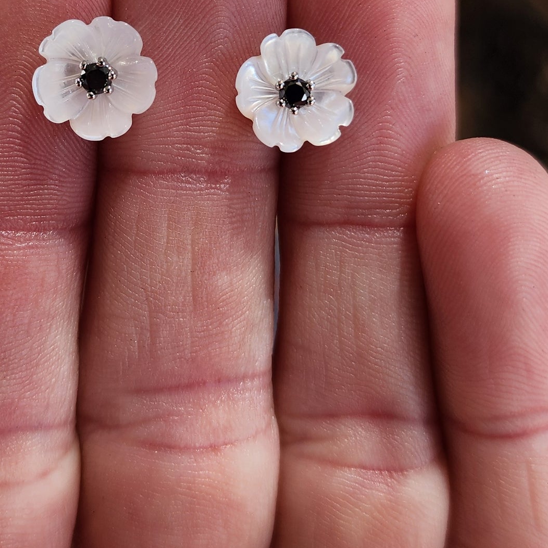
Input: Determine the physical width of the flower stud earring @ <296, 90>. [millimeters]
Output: around 12 millimeters
